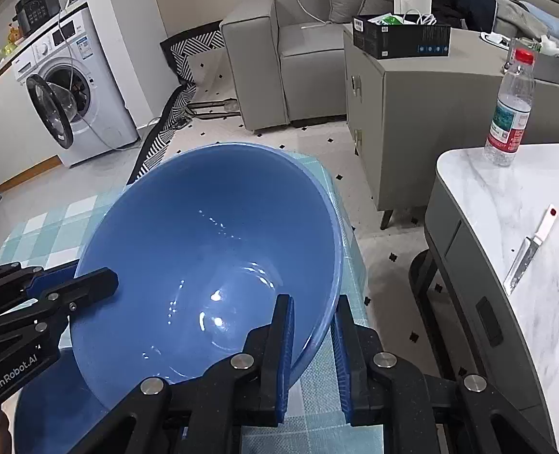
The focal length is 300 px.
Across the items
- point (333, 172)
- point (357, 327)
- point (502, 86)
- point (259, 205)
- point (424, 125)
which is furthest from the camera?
point (333, 172)

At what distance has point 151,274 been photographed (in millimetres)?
200

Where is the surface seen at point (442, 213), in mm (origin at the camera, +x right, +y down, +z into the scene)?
(285, -25, 463)

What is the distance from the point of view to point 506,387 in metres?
0.280

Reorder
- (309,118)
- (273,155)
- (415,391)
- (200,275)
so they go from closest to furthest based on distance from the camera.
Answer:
(415,391) < (273,155) < (200,275) < (309,118)

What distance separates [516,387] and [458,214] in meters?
0.283

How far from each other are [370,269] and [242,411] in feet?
2.450

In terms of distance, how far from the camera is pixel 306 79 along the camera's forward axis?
1036mm

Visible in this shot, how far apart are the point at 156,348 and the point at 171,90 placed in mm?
1828

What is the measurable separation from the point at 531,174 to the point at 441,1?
3.275 feet

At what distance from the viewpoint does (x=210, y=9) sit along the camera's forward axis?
1.390 meters

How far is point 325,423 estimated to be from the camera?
0.187 m

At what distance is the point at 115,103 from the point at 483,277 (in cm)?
165.8

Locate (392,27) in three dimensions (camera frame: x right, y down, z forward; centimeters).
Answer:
(20.0, -37.5, 42.9)

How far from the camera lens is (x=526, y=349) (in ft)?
0.794

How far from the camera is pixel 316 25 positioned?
121.6 cm

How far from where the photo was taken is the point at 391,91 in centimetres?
47.2

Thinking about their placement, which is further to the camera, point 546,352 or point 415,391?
point 546,352

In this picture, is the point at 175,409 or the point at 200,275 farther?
the point at 200,275

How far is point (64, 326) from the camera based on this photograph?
0.126 metres

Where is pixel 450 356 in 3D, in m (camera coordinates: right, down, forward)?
(0.395, 0.307, 0.562)

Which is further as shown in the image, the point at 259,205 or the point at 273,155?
the point at 259,205
